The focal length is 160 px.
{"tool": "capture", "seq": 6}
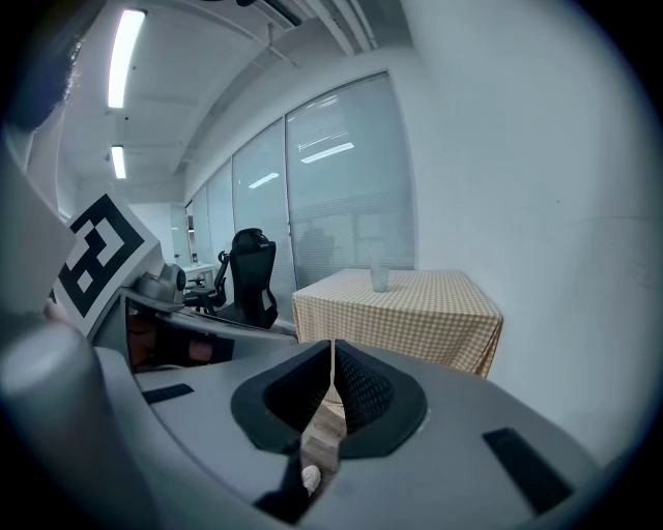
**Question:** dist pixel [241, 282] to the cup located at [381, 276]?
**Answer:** 0.89 metres

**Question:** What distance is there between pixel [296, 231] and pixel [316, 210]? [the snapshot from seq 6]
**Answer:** 0.29 metres

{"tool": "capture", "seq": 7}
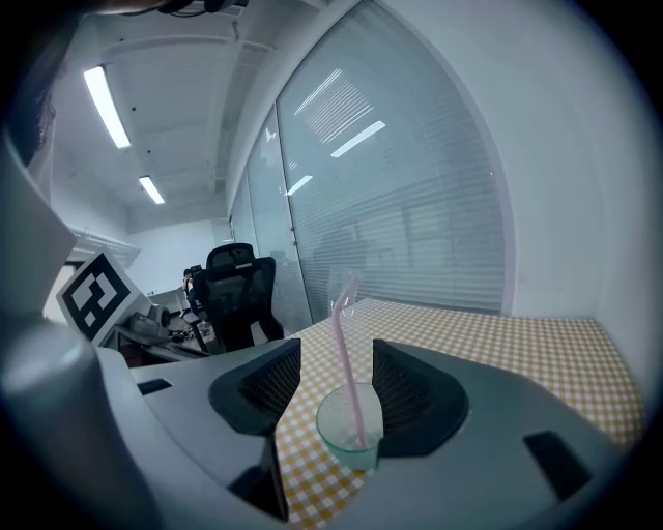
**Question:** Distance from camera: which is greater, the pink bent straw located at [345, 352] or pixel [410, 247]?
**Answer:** pixel [410, 247]

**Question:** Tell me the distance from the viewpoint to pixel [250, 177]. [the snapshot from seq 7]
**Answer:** 1.74 metres

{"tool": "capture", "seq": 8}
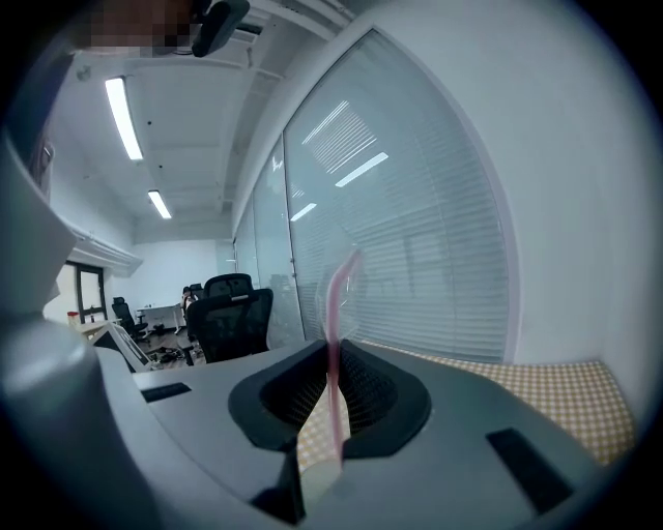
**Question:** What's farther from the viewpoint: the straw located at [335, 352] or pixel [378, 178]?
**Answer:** pixel [378, 178]

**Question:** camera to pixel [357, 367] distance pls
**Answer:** 0.08 metres

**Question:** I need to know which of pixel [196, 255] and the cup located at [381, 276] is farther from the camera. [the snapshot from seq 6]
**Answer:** pixel [196, 255]

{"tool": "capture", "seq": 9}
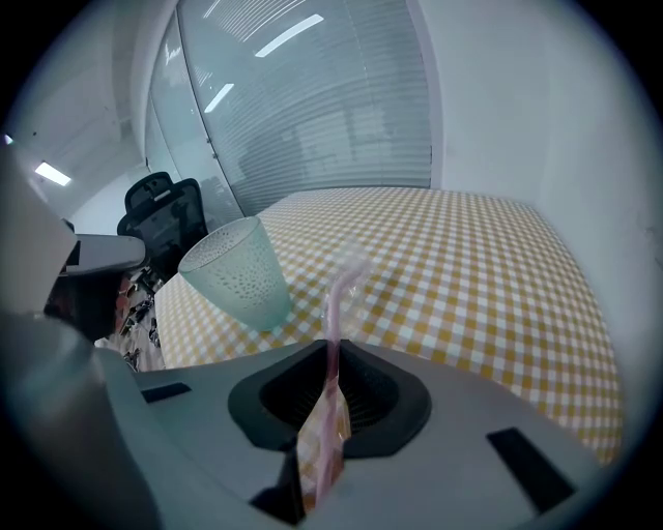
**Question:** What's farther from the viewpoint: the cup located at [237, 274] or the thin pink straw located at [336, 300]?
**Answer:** the thin pink straw

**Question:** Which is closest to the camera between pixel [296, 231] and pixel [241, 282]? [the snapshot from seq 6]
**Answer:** pixel [241, 282]

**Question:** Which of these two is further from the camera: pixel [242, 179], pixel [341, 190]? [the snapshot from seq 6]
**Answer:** pixel [242, 179]

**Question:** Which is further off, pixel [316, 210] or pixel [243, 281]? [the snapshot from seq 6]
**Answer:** pixel [316, 210]

